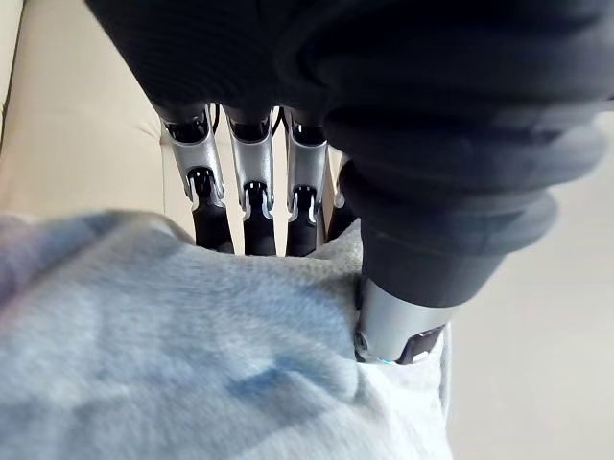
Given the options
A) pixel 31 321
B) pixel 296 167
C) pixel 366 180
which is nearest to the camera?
pixel 366 180

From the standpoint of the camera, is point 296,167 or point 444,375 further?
point 296,167

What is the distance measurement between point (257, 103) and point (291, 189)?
3.34 inches

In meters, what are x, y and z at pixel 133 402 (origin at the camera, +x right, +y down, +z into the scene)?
(-0.053, 0.048, 0.085)

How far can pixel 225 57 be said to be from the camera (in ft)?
0.20

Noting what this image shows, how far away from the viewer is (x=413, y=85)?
0.05 meters

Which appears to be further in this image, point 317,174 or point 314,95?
point 317,174

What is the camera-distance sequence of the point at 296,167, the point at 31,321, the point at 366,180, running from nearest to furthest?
the point at 366,180, the point at 31,321, the point at 296,167

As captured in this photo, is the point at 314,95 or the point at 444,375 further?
the point at 444,375

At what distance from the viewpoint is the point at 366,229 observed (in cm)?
7.3

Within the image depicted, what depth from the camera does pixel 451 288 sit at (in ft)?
0.24

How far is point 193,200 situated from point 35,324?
0.08 m

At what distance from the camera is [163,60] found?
0.06m

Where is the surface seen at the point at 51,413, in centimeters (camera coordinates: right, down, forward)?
(-7.8, 5.2, 8.4)

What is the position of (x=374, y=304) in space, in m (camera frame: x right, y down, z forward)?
(0.016, 0.018, 0.078)

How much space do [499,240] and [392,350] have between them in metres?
0.04

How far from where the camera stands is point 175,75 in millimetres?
69

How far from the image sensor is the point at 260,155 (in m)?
0.15

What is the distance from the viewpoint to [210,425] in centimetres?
7.8

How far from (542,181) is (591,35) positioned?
2.4cm

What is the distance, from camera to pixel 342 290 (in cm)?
8.2

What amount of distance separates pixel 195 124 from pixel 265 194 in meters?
0.05

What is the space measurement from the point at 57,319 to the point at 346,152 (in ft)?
0.35
